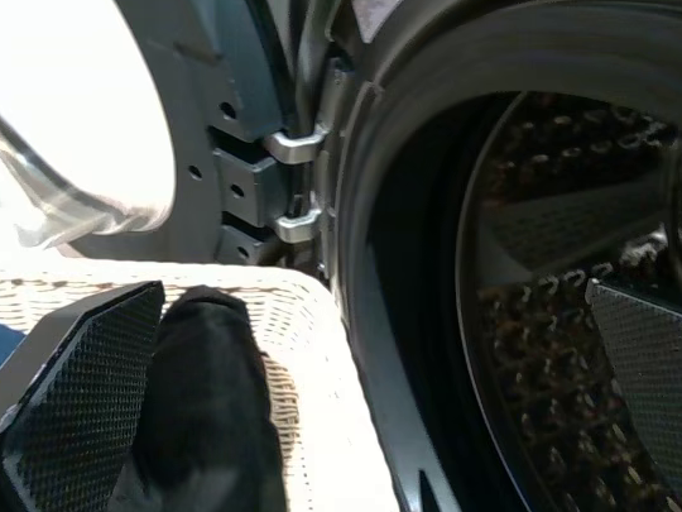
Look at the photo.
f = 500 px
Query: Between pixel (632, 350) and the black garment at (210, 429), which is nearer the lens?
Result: Pixel (632, 350)
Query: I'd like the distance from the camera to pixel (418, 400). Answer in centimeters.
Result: 33 cm
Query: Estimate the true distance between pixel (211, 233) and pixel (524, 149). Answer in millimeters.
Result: 262 mm
